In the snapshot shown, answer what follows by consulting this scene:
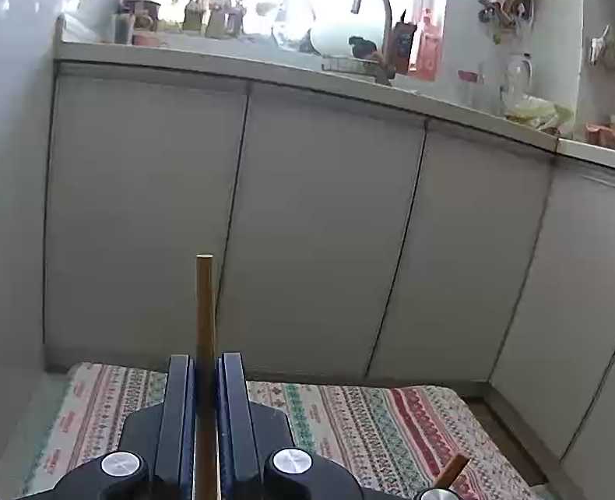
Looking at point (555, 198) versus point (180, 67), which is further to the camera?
point (555, 198)

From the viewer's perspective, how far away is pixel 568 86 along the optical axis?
1394mm

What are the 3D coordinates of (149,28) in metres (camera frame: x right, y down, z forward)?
(-0.469, -0.703, 1.329)

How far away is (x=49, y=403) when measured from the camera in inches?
36.53

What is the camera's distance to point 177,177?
3.098 ft

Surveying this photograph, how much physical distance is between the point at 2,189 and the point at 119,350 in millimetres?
511

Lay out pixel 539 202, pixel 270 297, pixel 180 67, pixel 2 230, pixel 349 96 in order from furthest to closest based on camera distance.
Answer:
pixel 539 202 > pixel 270 297 > pixel 349 96 > pixel 180 67 > pixel 2 230

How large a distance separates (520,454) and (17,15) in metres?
1.47

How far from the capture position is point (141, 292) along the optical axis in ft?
3.29

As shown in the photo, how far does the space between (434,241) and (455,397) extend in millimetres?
471

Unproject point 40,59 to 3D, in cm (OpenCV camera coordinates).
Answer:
(-46.8, -35.1, 71.5)

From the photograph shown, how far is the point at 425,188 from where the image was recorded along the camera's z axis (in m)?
1.07

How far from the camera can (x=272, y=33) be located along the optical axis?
4.817 ft

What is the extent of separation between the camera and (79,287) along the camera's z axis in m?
0.97

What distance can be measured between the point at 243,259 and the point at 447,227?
490 millimetres

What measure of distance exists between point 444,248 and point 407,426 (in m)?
0.59

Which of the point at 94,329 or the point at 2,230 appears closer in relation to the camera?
the point at 2,230

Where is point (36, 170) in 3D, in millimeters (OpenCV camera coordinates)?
(-521, -157, 811)

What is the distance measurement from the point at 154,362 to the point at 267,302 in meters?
0.30

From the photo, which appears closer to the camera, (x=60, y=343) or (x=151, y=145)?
(x=151, y=145)

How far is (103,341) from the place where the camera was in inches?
40.15

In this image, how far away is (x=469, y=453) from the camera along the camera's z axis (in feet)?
1.93

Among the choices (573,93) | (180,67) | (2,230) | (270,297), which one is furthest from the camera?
(573,93)
